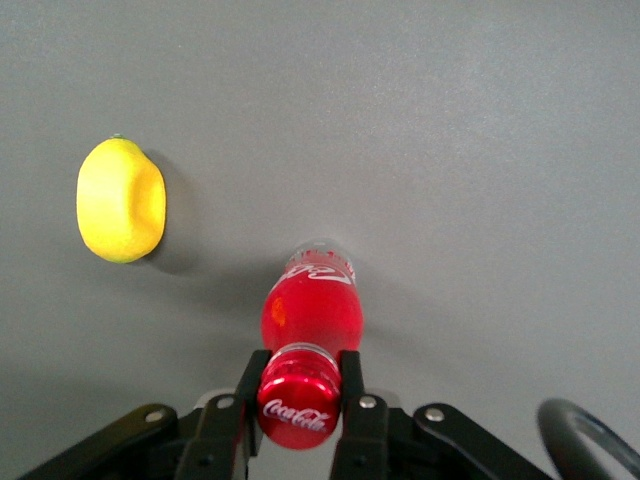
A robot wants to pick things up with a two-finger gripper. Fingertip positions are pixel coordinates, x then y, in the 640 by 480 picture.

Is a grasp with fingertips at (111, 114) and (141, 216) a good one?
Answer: No

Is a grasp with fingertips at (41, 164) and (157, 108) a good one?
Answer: No

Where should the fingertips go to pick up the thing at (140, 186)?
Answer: [[69, 224], [186, 176]]

